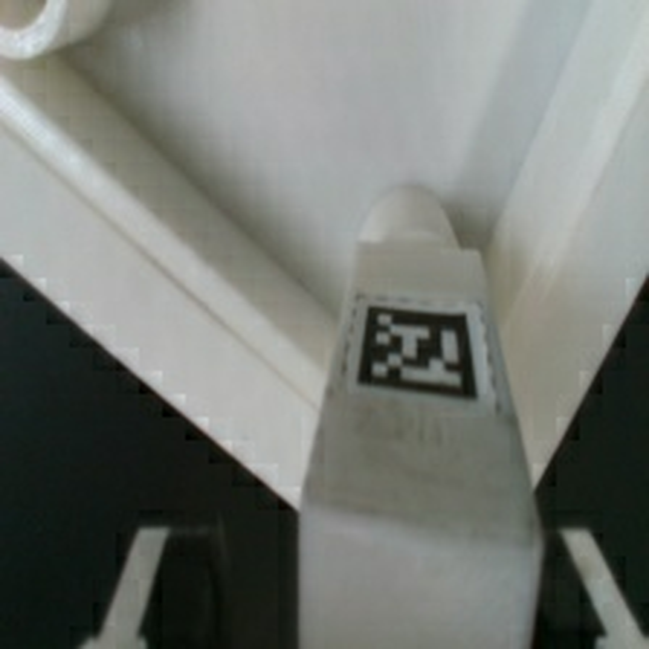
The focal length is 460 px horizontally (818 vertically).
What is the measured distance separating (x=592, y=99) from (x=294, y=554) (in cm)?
13.0

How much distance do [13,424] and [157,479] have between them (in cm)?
5.4

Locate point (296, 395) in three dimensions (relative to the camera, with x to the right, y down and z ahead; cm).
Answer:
(-0.9, 1.2, 13.1)

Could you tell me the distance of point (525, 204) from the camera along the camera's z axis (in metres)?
0.129

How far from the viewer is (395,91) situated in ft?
0.441

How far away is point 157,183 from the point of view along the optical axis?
0.428 ft

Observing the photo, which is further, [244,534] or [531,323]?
[244,534]

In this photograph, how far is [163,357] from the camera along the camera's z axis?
130 millimetres

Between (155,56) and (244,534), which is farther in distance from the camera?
(244,534)

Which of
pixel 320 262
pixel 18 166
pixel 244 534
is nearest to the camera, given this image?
pixel 18 166

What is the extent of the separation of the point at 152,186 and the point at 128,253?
13mm

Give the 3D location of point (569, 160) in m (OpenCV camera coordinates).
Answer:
(0.060, -0.022, 0.115)

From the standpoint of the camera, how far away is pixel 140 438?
0.168 meters

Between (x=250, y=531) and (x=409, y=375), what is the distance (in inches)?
4.51

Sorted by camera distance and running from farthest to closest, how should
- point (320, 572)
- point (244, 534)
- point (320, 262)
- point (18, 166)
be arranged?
point (244, 534)
point (320, 262)
point (18, 166)
point (320, 572)

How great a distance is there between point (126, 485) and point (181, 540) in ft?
0.346

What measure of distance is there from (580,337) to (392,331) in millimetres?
66

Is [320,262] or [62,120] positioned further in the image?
[320,262]

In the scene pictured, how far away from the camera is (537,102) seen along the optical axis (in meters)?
0.133

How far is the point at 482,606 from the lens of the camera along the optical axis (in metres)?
0.068

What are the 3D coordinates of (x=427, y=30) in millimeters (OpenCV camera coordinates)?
(28, -46, 130)

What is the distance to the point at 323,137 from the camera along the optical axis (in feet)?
0.454

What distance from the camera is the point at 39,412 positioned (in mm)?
167
